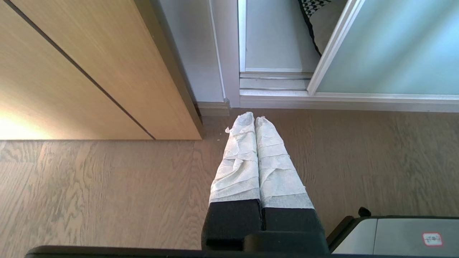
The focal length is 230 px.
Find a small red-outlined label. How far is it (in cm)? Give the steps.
Location: (431, 237)
Endpoints: (423, 239), (441, 239)
Size in the image = 441 − 423 = 18 px
True size ≈ 3.2 cm
Depth = focal length × true size / size in the image = 230 × 3.2 / 18 = 40.9 cm
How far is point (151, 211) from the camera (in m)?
0.721
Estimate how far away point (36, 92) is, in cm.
49.5
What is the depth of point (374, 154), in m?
0.752
